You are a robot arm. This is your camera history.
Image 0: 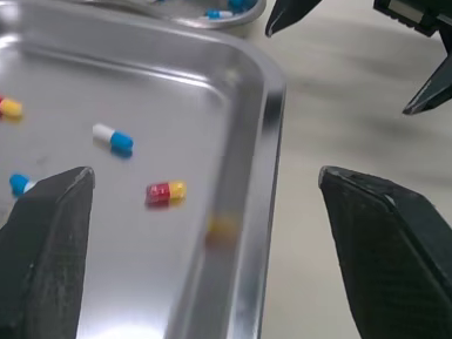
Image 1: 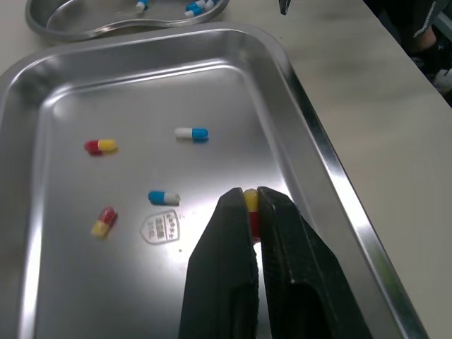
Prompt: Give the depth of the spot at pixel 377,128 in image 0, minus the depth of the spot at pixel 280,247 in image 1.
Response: 20 cm

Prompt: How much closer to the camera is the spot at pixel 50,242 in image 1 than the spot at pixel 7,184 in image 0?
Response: 4 cm

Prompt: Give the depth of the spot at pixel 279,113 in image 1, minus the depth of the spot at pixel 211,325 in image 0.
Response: 3 cm

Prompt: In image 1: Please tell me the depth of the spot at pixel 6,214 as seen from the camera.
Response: About 16 cm

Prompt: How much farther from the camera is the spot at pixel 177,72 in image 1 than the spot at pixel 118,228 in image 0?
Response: 3 cm

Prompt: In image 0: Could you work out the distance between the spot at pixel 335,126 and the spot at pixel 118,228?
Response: About 14 cm

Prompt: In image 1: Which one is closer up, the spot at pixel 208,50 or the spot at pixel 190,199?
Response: The spot at pixel 190,199

